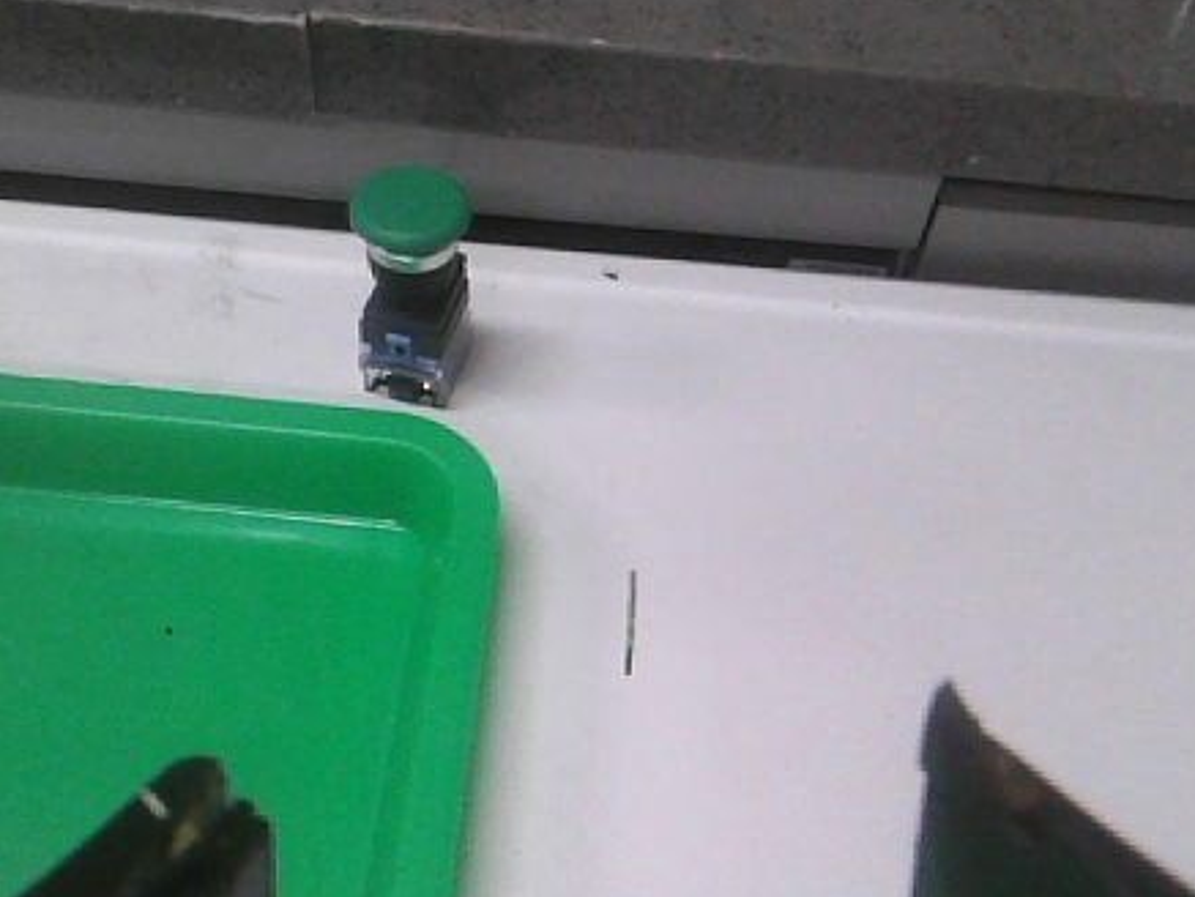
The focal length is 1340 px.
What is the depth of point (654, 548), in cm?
43.3
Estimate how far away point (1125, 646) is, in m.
0.419
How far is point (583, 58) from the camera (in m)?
0.445
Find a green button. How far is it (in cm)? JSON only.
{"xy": [411, 209], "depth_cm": 41.9}
